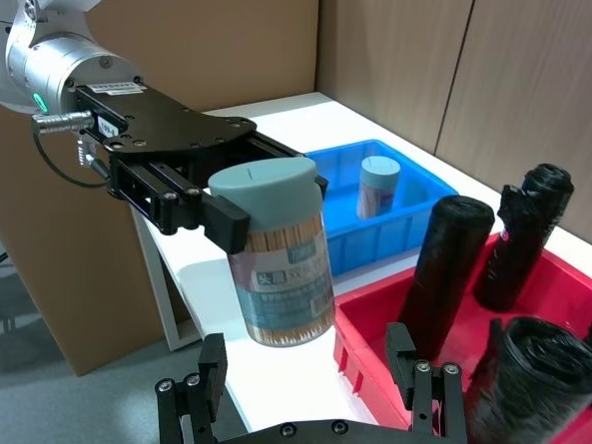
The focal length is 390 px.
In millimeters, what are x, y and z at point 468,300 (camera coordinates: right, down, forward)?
(189, 86, 429)

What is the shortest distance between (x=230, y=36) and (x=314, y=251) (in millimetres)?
719

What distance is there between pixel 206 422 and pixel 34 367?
1166 millimetres

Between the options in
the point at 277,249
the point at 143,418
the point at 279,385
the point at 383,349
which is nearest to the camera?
the point at 277,249

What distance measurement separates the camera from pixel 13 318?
3.765 feet

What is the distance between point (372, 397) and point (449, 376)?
0.197 m

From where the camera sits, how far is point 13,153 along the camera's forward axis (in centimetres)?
65.9

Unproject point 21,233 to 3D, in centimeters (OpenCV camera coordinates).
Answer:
(-52.0, 2.3, 74.0)

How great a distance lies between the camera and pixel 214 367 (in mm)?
146

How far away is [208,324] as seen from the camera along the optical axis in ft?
1.303

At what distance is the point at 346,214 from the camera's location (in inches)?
21.93

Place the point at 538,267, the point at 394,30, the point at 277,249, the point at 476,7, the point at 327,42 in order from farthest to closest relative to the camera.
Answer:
the point at 327,42 > the point at 394,30 > the point at 476,7 > the point at 538,267 > the point at 277,249

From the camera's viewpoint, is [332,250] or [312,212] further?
[332,250]

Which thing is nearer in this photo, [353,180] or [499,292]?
[499,292]

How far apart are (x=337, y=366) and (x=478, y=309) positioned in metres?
0.172

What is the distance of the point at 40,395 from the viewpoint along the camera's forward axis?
97.7cm

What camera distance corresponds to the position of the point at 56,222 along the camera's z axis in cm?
76.2

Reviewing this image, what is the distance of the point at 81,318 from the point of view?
919 millimetres

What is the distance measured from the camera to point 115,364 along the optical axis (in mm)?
1039

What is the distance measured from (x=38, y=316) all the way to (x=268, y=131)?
92.3 cm

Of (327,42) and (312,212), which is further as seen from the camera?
(327,42)

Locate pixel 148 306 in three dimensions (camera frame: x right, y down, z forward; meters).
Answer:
(-0.379, 0.218, 1.010)

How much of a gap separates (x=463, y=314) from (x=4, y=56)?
0.459 meters
